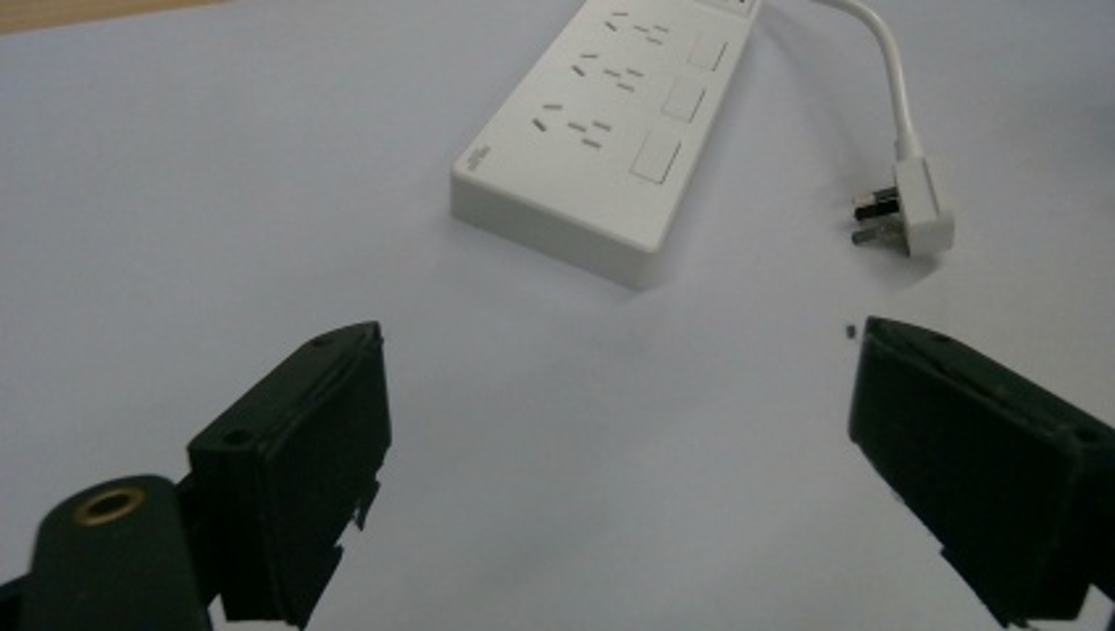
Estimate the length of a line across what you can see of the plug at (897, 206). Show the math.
Actual size: about 3.6 cm
Opposite edges: (855, 206), (945, 206)
Size in pixels = 945 - 855 = 90 px
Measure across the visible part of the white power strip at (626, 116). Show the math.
Actual size: about 8.1 cm
Opposite edges: (528, 79), (699, 145)
Size in pixels = sqrt((699 - 528)^2 + (145 - 79)^2) = 183 px
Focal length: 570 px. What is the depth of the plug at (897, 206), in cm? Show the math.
Distance = focal length * actual size / size in pixels = 570 * 3.6 / 90 = 22.8 cm
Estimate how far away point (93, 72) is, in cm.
26.4
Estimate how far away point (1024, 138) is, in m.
0.317
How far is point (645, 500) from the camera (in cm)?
18.4
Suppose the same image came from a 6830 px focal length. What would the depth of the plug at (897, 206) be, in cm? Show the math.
Distance = focal length * actual size / size in pixels = 6830 * 3.6 / 90 = 273.2 cm
